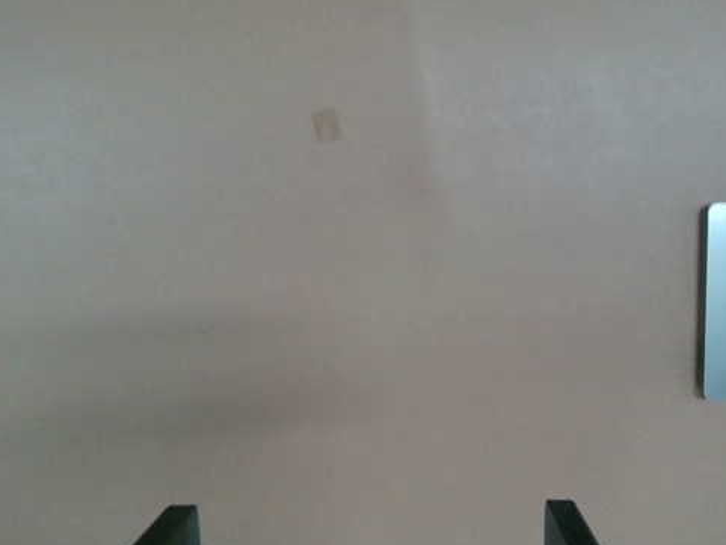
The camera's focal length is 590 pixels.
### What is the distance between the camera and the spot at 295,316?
60.6 cm

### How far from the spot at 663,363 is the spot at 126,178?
58.3 cm

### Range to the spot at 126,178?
59.4 cm

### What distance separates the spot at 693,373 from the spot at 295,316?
42.9 cm

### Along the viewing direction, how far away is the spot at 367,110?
57.5 cm

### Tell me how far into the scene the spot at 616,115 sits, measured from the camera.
56.5 cm

